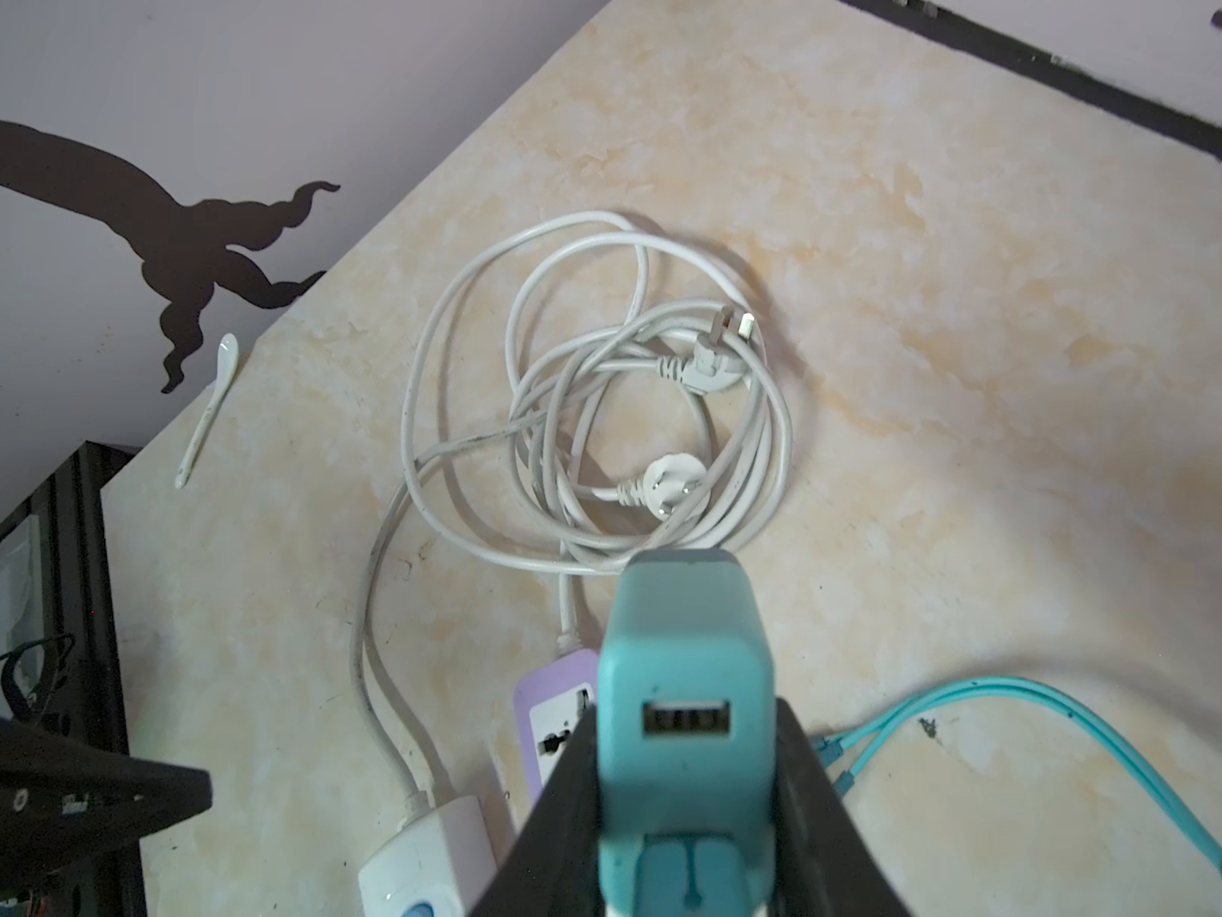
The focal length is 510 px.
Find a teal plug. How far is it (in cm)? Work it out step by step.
Location: (688, 714)
Opposite edges: (598, 733), (775, 733)
Size in pixels = 775 - 598 = 177 px
Physical size ~ 2.5 cm
Distance from the camera = focal length * physical size / size in pixels = 510 * 2.5 / 177 = 7.2 cm
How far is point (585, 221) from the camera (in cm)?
37.1
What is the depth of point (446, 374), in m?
0.374
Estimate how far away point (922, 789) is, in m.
0.212
